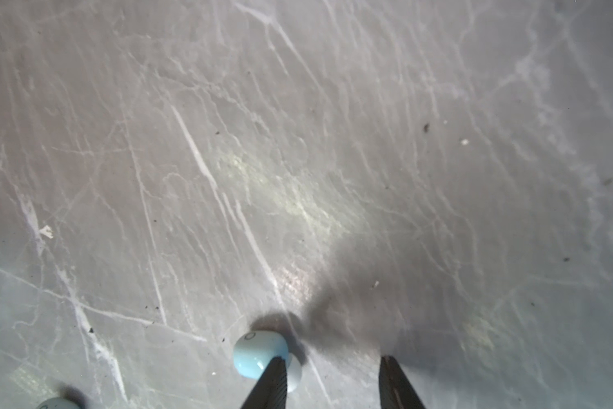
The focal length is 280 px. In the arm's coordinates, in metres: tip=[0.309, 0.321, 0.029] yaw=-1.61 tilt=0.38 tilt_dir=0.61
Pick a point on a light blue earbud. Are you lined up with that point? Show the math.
Light blue earbud: at (264, 345)
Where the gripper would land: (337, 347)
Offset right in the picture ≈ -0.026 m
Offset up in the picture ≈ 0.002 m
Picture right, in the arm's axes = (cos(yaw), sin(yaw)) = (cos(-1.61), sin(-1.61)) = (-0.039, -0.999)
Picture up, in the arm's axes = (-sin(yaw), cos(yaw)) = (0.999, -0.039)
Move = offset right * picture right + offset up * picture up = -0.026 * (-0.039, -0.999) + 0.002 * (0.999, -0.039) = (0.003, 0.026) m
Goal = tip + move = (0.309, 0.321) + (0.003, 0.026) = (0.312, 0.347) m
Distance to move = sqrt(0.003^2 + 0.026^2) = 0.026 m
Lined up (within 0.02 m)? 0.026 >= 0.02, so no
